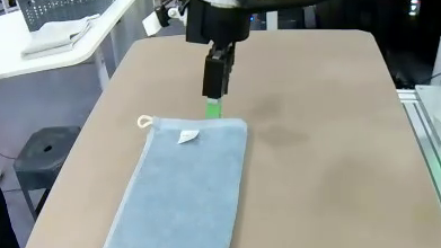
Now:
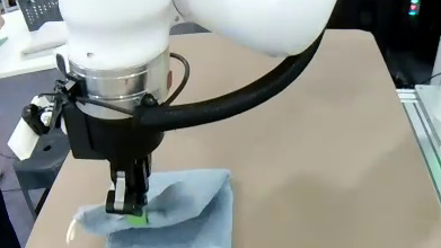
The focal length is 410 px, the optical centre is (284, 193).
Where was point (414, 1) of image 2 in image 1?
[414, 2]
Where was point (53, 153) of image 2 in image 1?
[54, 154]
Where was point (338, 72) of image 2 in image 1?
[338, 72]
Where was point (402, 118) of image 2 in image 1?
[402, 118]
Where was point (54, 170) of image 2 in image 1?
[55, 170]
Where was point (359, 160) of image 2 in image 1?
[359, 160]
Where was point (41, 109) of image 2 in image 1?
moved
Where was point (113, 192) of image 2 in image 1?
moved
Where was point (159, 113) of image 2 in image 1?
moved
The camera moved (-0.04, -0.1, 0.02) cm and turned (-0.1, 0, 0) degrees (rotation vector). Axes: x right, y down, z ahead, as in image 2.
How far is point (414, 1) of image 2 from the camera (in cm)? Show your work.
Same point in image 1: (414, 2)
Lens distortion: too large to triangulate
Depth by eye ≈ 203.7 cm
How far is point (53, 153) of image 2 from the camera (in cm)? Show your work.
Same point in image 1: (54, 154)
Lens distortion: too large to triangulate
Depth by eye ≈ 136.1 cm
